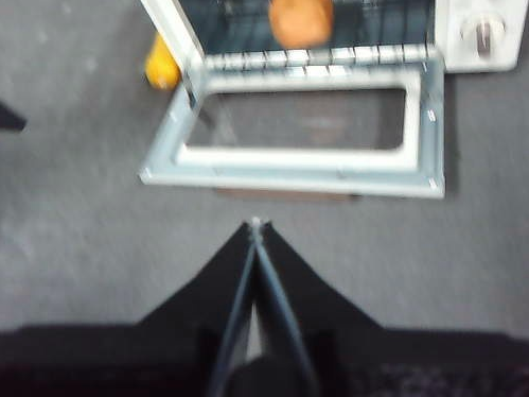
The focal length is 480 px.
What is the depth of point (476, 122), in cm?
47.6
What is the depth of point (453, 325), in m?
0.375
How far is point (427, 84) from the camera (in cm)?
47.3
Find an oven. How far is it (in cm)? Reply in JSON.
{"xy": [264, 104], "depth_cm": 55.9}
